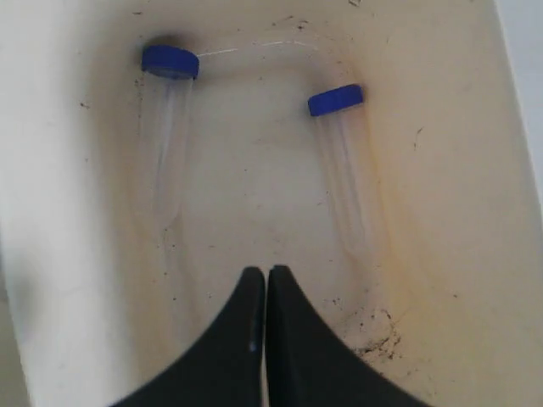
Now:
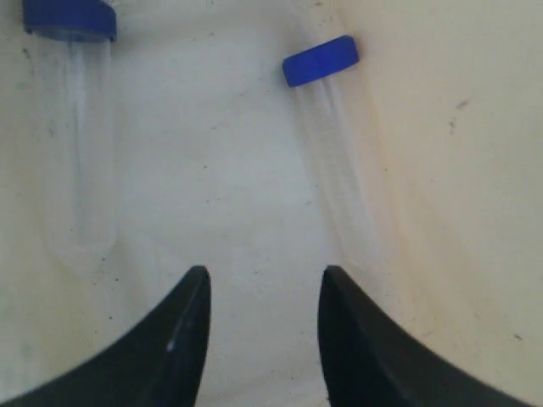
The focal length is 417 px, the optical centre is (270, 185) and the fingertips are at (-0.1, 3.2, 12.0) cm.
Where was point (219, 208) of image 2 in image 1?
[252, 202]
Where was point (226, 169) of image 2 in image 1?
[261, 173]
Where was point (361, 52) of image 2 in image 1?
[365, 96]
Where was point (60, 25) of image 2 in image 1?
[163, 67]
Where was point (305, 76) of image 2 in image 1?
[323, 110]
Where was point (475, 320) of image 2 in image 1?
[431, 290]
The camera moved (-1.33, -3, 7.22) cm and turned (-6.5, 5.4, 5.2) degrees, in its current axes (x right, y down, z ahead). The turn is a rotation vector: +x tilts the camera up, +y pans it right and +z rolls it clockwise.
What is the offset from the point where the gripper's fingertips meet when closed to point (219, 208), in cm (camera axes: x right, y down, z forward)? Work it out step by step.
In image 1: (252, 202)
Lens distortion: small
Corrected for the turn = (252, 202) rotated by (6.5, -5.4, -5.2) degrees = (212, 158)
Disparity in y = 158 − 208 = -50 px
Pixels from centre = 158 − 185 = -27 px
Depth = (focal length × move down − pixels from centre × move ahead) ÷ disparity = (417 × (-3) − (-27) × 7.22) ÷ (-50) = (-1251 − (-194.94)) ÷ (-50) = -1056.06 ÷ (-50) = 21.1 cm
Right of the camera = (x − centre x) × depth ÷ focal length = (219 − 270) × 21.1 ÷ 417 = -2.6 cm
Down from the camera = (y − centre y) × depth ÷ focal length = (208 − 185) × 21.1 ÷ 417 = 1.2 cm
Offset = (right, down, depth) − fingertips = (-2.6, 1.2, 21.1) − (-0.1, 3.2, 12.0) = (-2.5, -2.0, 9.1) cm
Between the fingers? no
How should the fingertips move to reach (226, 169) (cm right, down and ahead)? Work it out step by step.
In image 1: (261, 173)
Lens distortion: small
Corrected for the turn = (261, 173) rotated by (6.5, -5.4, -5.2) degrees = (218, 128)
Disparity in y = 128 − 169 = -41 px
Pixels from centre = 128 − 185 = -57 px
Depth = (focal length × move down − pixels from centre × move ahead) ÷ disparity = (417 × (-3) − (-57) × 7.22) ÷ (-41) = (-1251 − (-411.54)) ÷ (-41) = -839.46 ÷ (-41) = 20.5 cm
Right of the camera = (x − centre x) × depth ÷ focal length = (226 − 270) × 20.5 ÷ 417 = -2.2 cm
Down from the camera = (y − centre y) × depth ÷ focal length = (169 − 185) × 20.5 ÷ 417 = -0.8 cm
Offset = (right, down, depth) − fingertips = (-2.2, -0.8, 20.5) − (-0.1, 3.2, 12.0) = (-2.1, -4.0, 8.5) cm
Between the fingers? no
